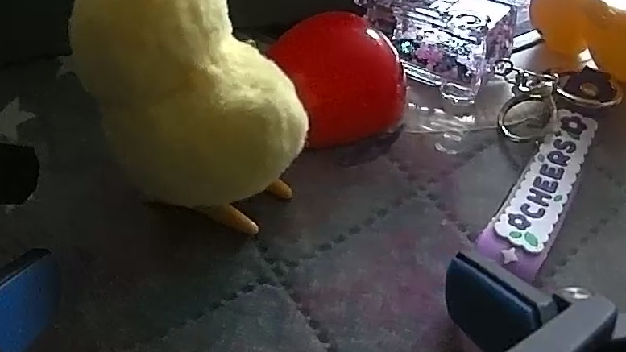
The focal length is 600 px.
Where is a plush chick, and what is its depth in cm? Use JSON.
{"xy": [185, 77], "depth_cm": 15.5}
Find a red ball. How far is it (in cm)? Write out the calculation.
Position in the image: (346, 77)
Edges: (316, 15), (368, 137)
Span in the image = √((368 - 316)² + (137 - 15)²) = 133 px
Actual span ≈ 4.9 cm
Depth = focal length · actual span / span in the image = 600 · 4.9 / 133 = 22.1 cm
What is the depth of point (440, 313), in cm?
15.7
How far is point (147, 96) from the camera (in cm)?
15.8
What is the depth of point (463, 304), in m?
0.122
